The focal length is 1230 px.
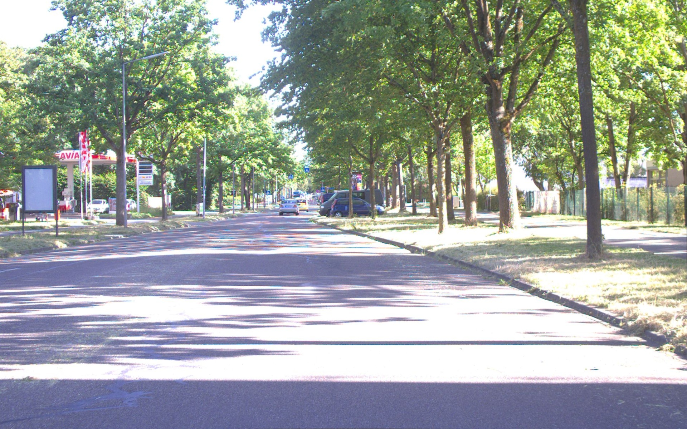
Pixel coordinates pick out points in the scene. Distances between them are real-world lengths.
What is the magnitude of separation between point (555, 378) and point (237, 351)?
3.29m

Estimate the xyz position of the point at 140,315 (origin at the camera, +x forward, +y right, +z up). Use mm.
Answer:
(15484, -2537, -1323)

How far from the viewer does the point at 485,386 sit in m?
9.72

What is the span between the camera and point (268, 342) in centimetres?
1262

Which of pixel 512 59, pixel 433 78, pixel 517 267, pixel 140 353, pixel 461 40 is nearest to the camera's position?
pixel 140 353

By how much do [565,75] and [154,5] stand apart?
33578mm

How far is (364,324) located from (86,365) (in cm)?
436

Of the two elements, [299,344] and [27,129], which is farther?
[27,129]

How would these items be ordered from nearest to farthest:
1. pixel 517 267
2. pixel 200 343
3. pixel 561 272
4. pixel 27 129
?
pixel 200 343 → pixel 561 272 → pixel 517 267 → pixel 27 129

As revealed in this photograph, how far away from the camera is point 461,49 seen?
1611 inches

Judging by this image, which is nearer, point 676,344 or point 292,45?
point 676,344

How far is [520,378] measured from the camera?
33.4 feet

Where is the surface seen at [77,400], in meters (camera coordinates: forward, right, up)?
(9.08, -1.95, -1.40)

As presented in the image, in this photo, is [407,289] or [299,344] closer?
[299,344]

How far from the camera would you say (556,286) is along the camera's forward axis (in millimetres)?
19078

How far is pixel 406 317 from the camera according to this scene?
15.2 metres

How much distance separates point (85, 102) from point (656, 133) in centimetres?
2834

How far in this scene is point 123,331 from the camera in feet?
44.5

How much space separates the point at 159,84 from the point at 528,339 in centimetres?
5183

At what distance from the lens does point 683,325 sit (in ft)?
41.5

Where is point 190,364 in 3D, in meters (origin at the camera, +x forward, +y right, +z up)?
(11.13, -1.36, -1.40)

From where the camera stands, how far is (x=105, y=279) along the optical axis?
22.4 metres

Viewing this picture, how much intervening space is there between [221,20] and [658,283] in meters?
47.6
